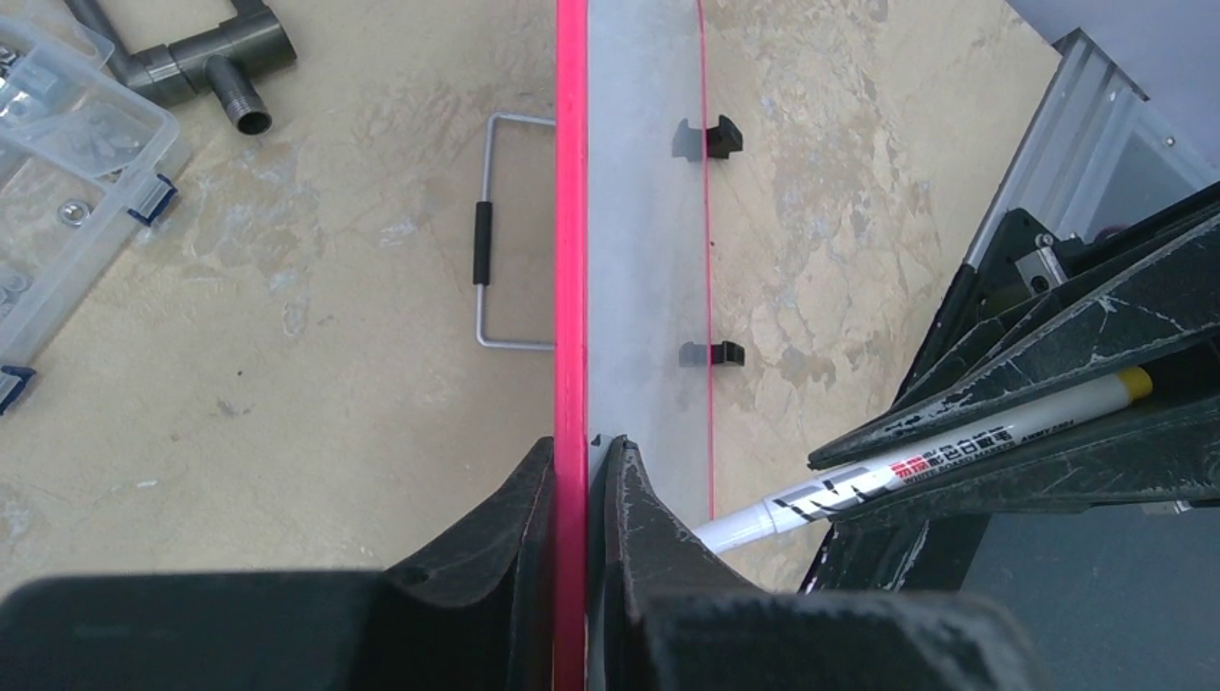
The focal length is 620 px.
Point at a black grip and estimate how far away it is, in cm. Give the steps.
Location: (481, 205)
Edges: (482, 202), (482, 284)
Apparent span = 284 - 202 = 82 px
Real span ≈ 5.2 cm
Depth = focal length * real span / apparent span = 620 * 5.2 / 82 = 39.3 cm
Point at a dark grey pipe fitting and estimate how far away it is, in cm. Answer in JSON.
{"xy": [167, 72], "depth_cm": 33.2}
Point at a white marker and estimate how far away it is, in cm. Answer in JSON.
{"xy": [853, 482], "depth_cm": 15.2}
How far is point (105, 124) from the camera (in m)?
0.33
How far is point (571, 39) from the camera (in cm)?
12.1
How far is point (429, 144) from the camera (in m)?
0.39
